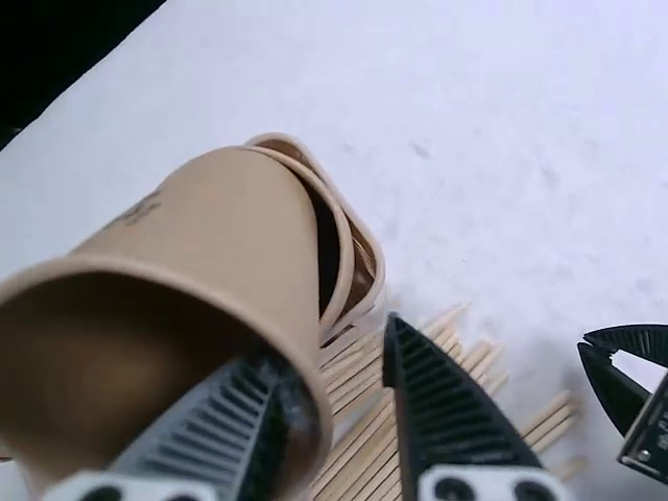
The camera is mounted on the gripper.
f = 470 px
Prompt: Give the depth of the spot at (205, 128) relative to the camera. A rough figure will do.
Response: 360 mm

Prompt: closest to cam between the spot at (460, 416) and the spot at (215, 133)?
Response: the spot at (460, 416)

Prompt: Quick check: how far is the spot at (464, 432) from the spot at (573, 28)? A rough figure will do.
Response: 331 mm

